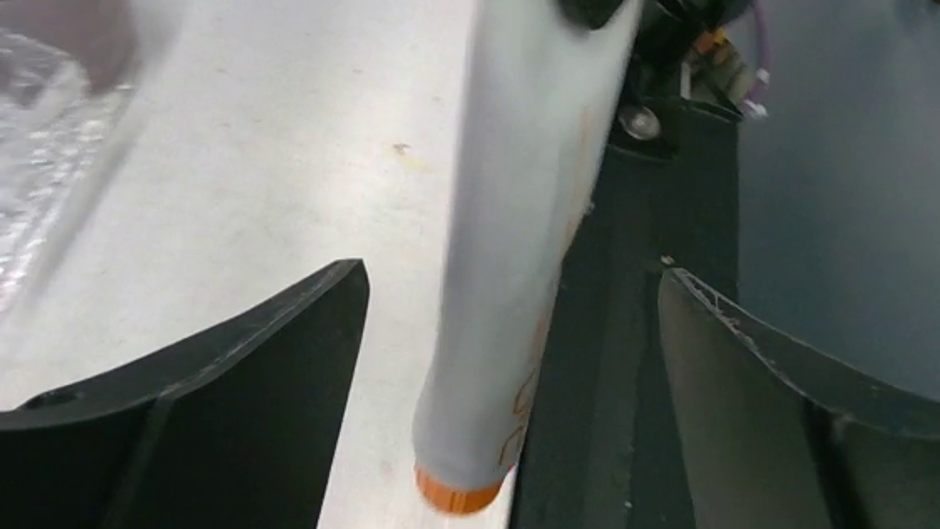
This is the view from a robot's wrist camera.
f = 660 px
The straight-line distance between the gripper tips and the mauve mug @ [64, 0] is 27.3 centimeters.
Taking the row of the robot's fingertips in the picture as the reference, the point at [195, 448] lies below it.
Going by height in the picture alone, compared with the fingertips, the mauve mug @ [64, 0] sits higher.
